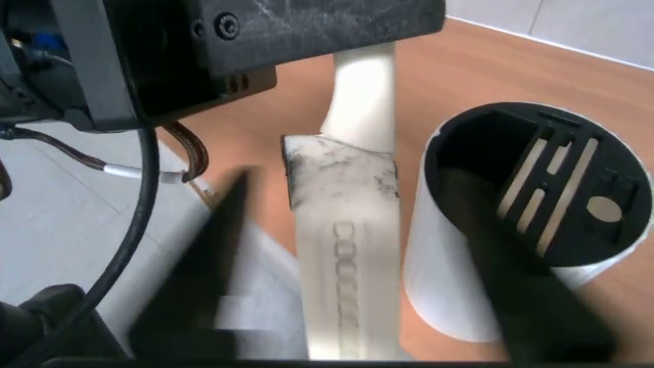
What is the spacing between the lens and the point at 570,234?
0.201 meters

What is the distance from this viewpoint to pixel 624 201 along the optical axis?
0.684 feet

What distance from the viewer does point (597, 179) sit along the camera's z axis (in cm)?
21.9

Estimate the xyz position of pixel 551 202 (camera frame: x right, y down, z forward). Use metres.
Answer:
(0.143, 0.013, 0.212)

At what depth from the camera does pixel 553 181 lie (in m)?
0.220

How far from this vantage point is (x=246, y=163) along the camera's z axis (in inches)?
20.61

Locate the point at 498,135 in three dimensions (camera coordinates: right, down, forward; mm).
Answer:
(138, -37, 267)

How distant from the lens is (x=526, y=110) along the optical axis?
0.829 ft

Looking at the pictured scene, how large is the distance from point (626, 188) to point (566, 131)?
2.06 inches

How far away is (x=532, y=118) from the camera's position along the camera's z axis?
0.819 ft

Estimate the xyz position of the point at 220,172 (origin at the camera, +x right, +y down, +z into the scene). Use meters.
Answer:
(-0.165, -0.015, 0.519)

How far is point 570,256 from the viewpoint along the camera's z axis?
0.194 meters

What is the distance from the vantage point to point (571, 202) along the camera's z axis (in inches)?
8.37
